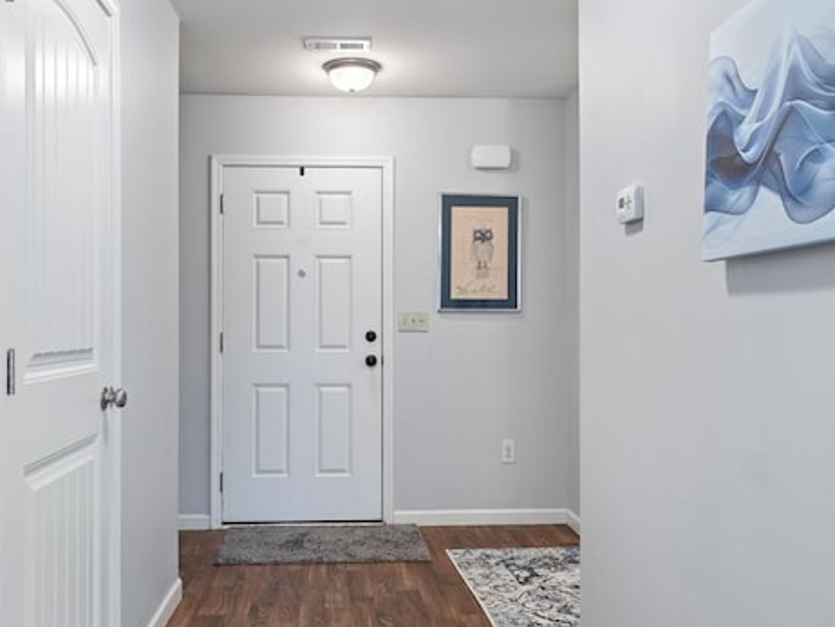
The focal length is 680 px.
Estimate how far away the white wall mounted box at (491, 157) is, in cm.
378.7
